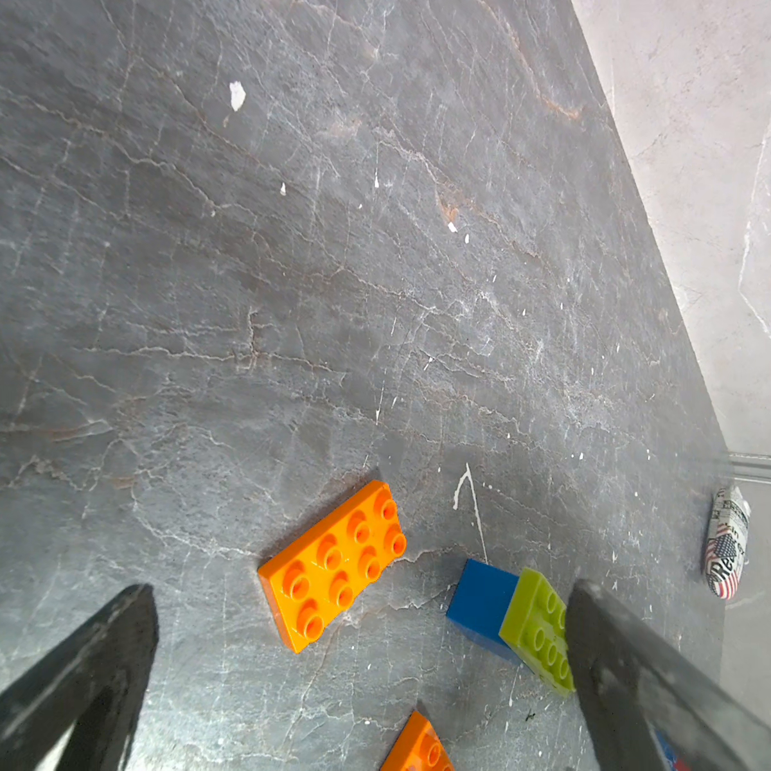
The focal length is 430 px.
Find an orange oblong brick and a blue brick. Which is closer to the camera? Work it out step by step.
Orange oblong brick: at (317, 576), depth ≈ 16.5 cm
Blue brick: at (487, 584), depth ≈ 22.3 cm
Depths: 16.5 < 22.3
Closer: orange oblong brick
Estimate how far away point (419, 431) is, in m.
0.220
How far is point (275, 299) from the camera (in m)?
0.167
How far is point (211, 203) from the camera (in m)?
0.151
